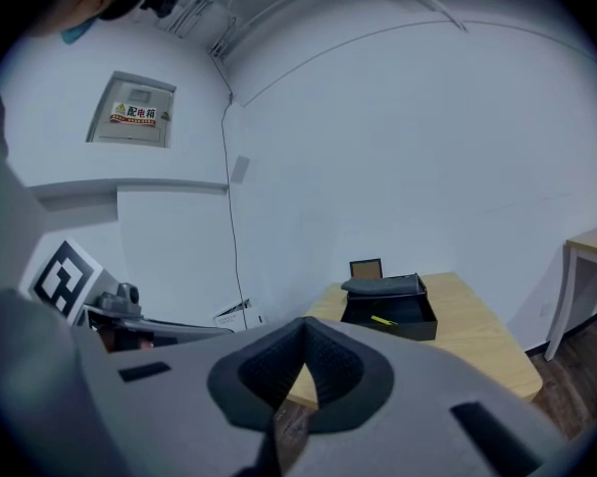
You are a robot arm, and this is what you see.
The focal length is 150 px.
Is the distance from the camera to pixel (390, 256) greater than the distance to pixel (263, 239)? No.
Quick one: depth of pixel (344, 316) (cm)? Around 40.4 centimeters.
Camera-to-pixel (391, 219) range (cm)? Around 61.6 centimeters.
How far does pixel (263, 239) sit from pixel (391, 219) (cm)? Around 75.7 centimeters.
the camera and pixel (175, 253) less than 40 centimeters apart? No.
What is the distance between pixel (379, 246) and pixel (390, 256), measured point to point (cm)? Around 7.0 centimeters.
